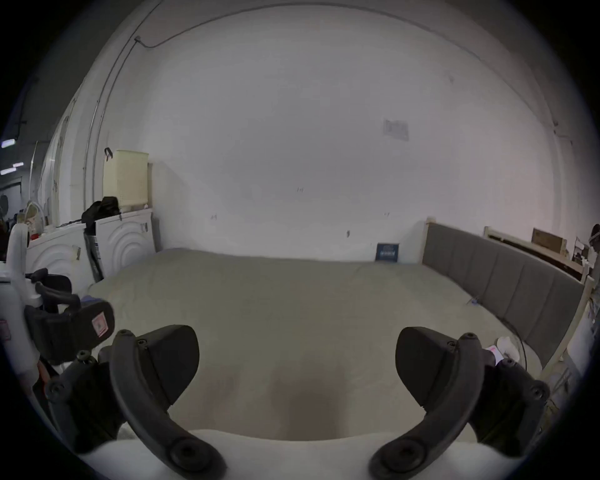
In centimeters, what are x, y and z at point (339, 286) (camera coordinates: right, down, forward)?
(18.4, 21.3, 79.3)

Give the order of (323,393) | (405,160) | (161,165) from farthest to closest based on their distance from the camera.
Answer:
(161,165) → (405,160) → (323,393)

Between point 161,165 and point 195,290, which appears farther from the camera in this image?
point 161,165

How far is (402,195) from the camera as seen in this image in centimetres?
108.3

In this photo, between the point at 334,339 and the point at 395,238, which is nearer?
the point at 334,339

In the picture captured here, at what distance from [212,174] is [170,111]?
0.839 metres

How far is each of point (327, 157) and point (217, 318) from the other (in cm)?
107.1

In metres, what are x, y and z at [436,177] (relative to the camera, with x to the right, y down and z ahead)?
(1.022, -0.475, 1.025)

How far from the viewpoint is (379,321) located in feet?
1.757

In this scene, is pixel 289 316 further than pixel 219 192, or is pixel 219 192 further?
pixel 219 192

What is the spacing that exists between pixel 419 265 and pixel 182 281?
4.598ft

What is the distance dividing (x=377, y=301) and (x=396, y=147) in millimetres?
1023

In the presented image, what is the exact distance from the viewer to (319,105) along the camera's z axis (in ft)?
3.201

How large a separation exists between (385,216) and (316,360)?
3.372 feet

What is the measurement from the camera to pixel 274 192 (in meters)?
1.135

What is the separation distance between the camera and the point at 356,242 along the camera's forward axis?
1.180 m

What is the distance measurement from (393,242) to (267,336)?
3.492 feet

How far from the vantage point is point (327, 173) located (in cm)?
109.0

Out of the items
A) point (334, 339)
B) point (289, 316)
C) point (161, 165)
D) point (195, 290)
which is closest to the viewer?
point (334, 339)

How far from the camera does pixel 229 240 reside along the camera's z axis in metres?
1.228

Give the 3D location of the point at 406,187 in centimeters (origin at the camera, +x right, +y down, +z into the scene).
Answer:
(74.3, -36.8, 107.0)

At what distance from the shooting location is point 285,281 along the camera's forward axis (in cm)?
83.7

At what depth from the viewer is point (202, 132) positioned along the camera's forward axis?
105.0cm
